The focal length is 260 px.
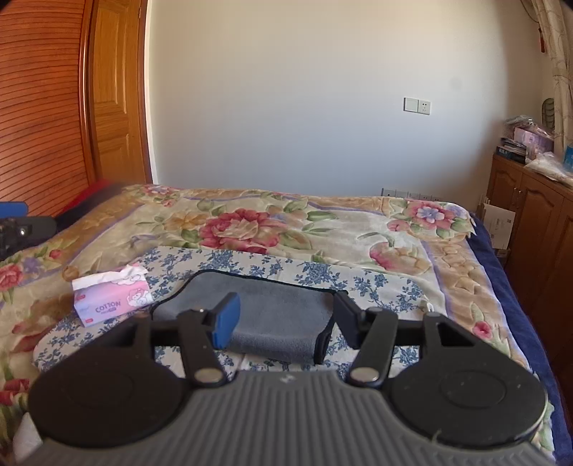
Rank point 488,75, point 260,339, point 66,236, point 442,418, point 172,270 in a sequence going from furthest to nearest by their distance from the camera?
point 488,75 > point 66,236 > point 172,270 > point 260,339 > point 442,418

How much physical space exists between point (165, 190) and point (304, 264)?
31.63 inches

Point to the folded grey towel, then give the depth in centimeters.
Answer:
(265,315), 42.5 centimeters

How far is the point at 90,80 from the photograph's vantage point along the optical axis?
0.71 meters

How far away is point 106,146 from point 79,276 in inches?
51.53

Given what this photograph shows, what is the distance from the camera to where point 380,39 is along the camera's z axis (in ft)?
3.90

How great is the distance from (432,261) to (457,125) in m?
1.22

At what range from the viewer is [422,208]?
86.5 cm

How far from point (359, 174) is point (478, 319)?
1.32 meters

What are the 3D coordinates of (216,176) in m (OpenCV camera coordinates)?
(-0.516, -0.423, 1.852)

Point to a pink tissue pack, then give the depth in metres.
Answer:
(110, 299), 0.384 metres

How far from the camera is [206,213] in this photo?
892 millimetres

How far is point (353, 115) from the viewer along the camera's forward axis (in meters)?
1.46

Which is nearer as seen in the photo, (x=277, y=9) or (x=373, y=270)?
(x=373, y=270)

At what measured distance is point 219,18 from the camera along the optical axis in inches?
51.29

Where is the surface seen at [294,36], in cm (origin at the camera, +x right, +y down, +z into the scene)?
(4.1, -121.6, 129.6)

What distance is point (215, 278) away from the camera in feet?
1.71

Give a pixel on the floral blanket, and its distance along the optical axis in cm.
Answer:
(250,222), 82.7 cm

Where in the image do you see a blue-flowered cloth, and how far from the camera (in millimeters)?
(315, 276), 548 millimeters

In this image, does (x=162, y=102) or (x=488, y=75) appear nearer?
(x=488, y=75)

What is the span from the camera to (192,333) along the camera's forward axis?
0.07 meters
